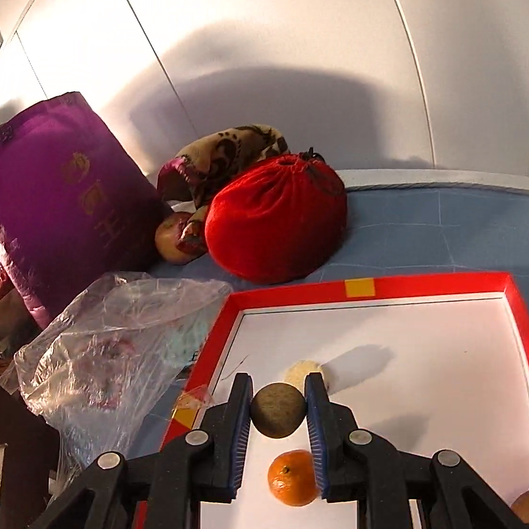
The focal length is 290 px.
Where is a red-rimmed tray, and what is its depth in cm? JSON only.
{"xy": [435, 284], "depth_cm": 21.4}
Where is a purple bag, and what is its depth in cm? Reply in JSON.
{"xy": [63, 198], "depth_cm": 27.2}
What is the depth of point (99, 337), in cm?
26.0
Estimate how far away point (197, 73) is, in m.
0.356
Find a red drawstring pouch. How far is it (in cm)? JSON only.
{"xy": [278, 222], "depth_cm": 27.8}
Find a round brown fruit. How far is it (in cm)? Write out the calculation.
Location: (279, 409)
Edges: (257, 430), (298, 389)
Apparent size = sqrt((298 - 257)^2 + (430 - 389)^2) = 58 px
True size: about 2.2 cm
Distance = focal length * true size / apparent size = 290 * 2.2 / 58 = 11.0 cm
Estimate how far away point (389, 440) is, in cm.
16.2
